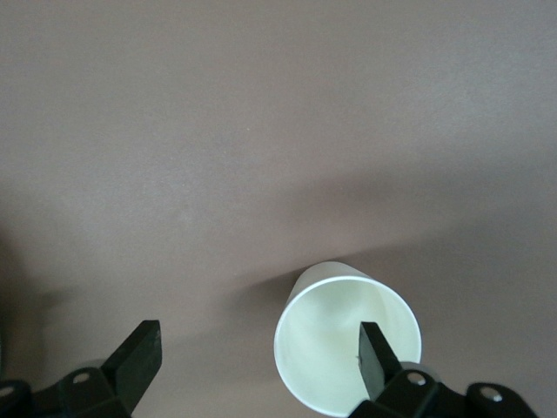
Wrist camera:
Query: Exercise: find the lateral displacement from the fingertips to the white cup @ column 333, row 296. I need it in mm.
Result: 50 right
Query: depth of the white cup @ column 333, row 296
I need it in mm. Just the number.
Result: 255
